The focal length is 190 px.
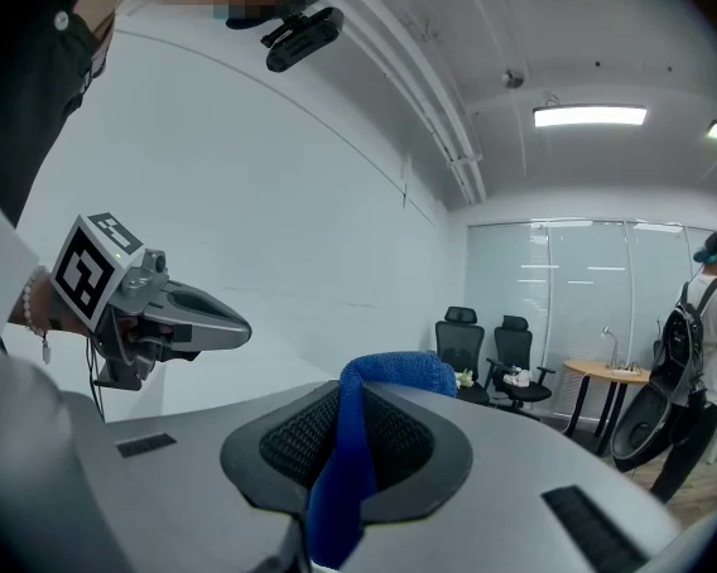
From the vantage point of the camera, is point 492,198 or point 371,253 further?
point 492,198

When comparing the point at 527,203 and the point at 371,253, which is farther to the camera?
the point at 527,203

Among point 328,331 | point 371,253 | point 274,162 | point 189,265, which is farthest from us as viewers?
point 371,253

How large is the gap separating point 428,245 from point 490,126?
189.1 cm

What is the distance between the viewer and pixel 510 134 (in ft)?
5.703

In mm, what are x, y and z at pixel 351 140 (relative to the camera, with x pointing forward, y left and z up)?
(1155, 48, 1027)

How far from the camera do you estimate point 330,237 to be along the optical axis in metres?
1.078

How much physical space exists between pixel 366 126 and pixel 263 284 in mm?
1428

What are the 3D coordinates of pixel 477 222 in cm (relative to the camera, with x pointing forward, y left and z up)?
(235.9, -167.2, 89.3)

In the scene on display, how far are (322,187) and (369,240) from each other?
0.487 metres

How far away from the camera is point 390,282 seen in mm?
1542

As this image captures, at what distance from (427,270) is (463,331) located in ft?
2.510

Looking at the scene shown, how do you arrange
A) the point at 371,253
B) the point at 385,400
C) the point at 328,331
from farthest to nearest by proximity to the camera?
the point at 371,253, the point at 328,331, the point at 385,400

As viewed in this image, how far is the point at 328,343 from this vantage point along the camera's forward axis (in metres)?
1.104

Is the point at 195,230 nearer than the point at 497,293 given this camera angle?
Yes

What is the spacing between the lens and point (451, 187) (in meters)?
2.622

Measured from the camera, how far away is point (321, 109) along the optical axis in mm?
947

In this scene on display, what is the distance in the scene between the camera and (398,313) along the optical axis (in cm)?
165.5

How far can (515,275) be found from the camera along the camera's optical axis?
2003 millimetres

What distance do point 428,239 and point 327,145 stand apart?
1.488 m

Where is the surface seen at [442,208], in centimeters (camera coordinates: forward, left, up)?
(245.0, -117.7, 108.9)

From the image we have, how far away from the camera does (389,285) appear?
60.50 inches

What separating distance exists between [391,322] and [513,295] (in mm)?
1698
